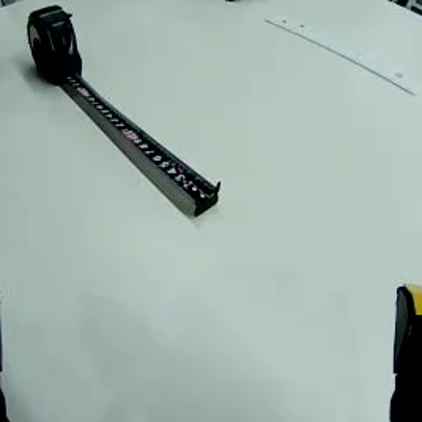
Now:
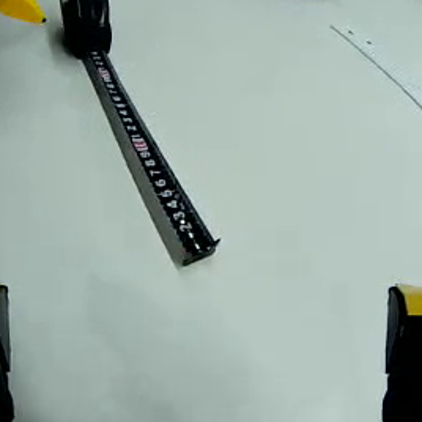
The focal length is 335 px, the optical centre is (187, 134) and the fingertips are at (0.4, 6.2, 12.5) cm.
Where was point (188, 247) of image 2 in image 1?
[194, 196]
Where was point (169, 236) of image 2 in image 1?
[174, 194]
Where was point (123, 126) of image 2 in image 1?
[112, 126]
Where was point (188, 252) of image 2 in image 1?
[194, 200]
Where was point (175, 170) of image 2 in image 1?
[165, 150]
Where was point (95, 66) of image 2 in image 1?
[73, 88]
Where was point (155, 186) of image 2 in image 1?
[154, 162]
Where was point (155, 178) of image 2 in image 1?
[152, 156]
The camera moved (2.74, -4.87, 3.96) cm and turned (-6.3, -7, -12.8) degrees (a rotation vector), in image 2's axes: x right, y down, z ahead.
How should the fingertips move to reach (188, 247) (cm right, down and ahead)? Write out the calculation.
In image 1: (194, 196)
Lens distortion: small
With the camera's turn undone = (194, 196) rotated by (6.3, 7, 12.8) degrees = (225, 164)
Disparity in y = 164 − 247 = -83 px
Pixels from centre = 164 − 134 = 30 px
Depth = (focal length × move down − pixels from centre × move ahead) ÷ disparity = (335 × (-4.87) − 30 × 3.96) ÷ (-83) = (-1631.45 − 118.8) ÷ (-83) = -1750.25 ÷ (-83) = 21.1 cm
Right of the camera ≈ 0.1 cm
Down from the camera ≈ 7.4 cm
Offset = (right, down, depth) − fingertips = (0.1, 7.4, 21.1) − (0.4, 6.2, 12.5) = (-0.3, 1.2, 8.6) cm
If I closed now, would that point be between the fingertips? no
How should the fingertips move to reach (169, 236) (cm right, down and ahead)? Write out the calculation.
In image 1: (174, 194)
Lens distortion: small
With the camera's turn undone = (174, 194) rotated by (6.3, 7, 12.8) degrees = (206, 157)
Disparity in y = 157 − 236 = -79 px
Pixels from centre = 157 − 134 = 23 px
Depth = (focal length × move down − pixels from centre × move ahead) ÷ disparity = (335 × (-4.87) − 23 × 3.96) ÷ (-79) = (-1631.45 − 91.08) ÷ (-79) = -1722.53 ÷ (-79) = 21.8 cm
Right of the camera ≈ -1.2 cm
Down from the camera ≈ 6.9 cm
Offset = (right, down, depth) − fingertips = (-1.2, 6.9, 21.8) − (0.4, 6.2, 12.5) = (-1.6, 0.7, 9.3) cm
If I closed now, would that point be between the fingertips? no
